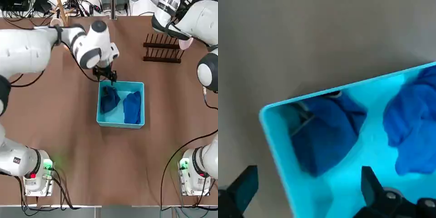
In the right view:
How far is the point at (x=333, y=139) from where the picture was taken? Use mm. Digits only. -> 294
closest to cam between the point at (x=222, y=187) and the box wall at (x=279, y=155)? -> box wall at (x=279, y=155)
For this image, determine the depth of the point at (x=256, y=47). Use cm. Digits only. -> 29.6
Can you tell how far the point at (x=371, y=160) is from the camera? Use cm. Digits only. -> 34.4
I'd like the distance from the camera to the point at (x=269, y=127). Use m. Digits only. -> 0.223
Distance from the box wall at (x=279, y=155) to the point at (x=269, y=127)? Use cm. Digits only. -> 4.0
